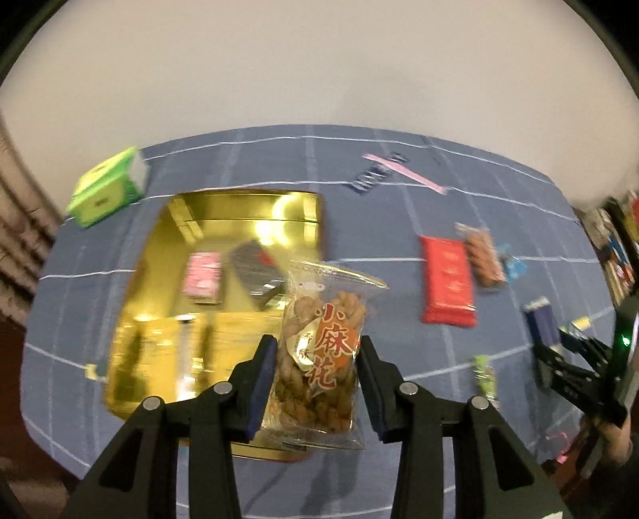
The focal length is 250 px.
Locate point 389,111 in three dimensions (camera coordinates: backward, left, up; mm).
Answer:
(-371, -139, 307)

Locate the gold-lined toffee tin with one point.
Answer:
(248, 207)

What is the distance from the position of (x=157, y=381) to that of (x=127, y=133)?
0.499m

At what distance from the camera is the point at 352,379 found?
0.332ft

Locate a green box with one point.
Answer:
(106,189)

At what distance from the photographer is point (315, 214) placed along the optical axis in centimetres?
25.6

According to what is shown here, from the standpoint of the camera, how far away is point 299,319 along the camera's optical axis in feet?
0.375

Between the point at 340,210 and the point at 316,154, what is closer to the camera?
the point at 340,210

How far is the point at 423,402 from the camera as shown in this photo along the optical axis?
0.217 feet

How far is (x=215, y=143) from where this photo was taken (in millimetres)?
365

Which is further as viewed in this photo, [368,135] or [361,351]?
[368,135]

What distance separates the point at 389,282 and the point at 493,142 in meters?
0.486

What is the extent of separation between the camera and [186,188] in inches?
12.04

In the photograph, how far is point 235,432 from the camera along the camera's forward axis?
6.2 cm

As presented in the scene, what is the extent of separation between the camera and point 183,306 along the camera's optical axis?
224 mm

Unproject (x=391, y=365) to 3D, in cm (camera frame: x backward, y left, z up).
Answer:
(-8.8, -3.0, -3.5)

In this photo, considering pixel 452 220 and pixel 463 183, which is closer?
pixel 452 220

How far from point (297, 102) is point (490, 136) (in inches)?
16.91

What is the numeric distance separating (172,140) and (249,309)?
40.9 centimetres
